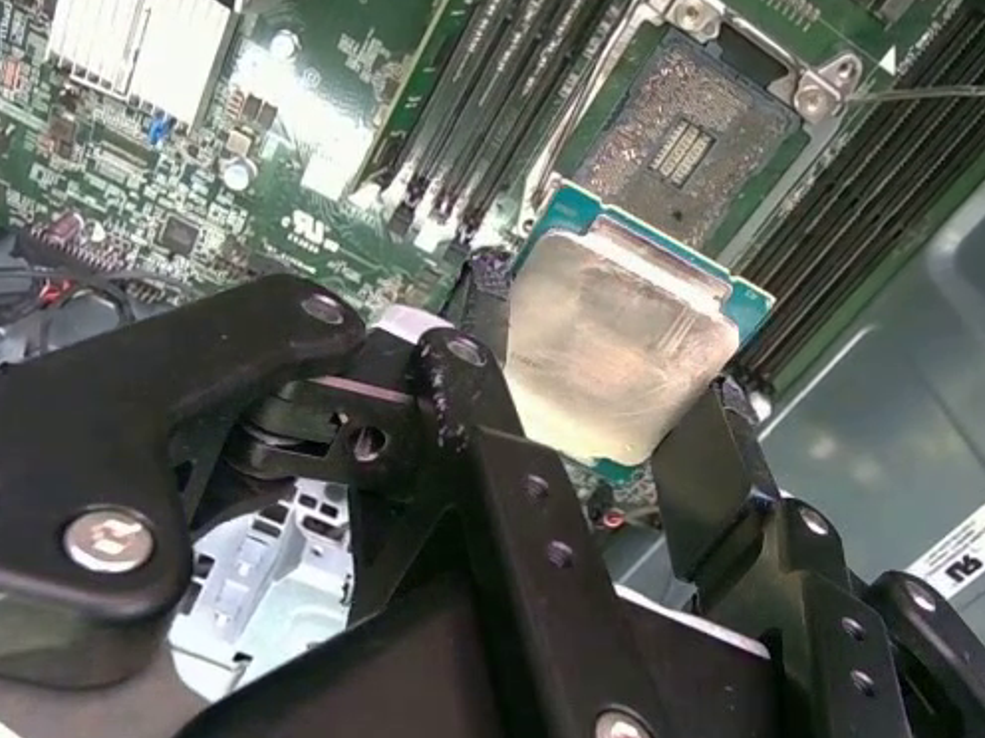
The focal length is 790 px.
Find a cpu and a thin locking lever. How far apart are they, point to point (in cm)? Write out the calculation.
Cpu: at (612, 340), depth ≈ 14.4 cm
Thin locking lever: at (970, 90), depth ≈ 23.5 cm
Gap in the image plane ≈ 14.3 cm
Depth gap = 23.5 - 14.4 = 9.1 cm
Distance = sqrt(gap in the image plane^2 + depth gap^2) = sqrt(14.3^2 + 9.1^2) = 16.9 cm
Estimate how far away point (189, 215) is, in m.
0.268
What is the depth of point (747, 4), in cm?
22.8
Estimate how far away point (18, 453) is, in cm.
6.3
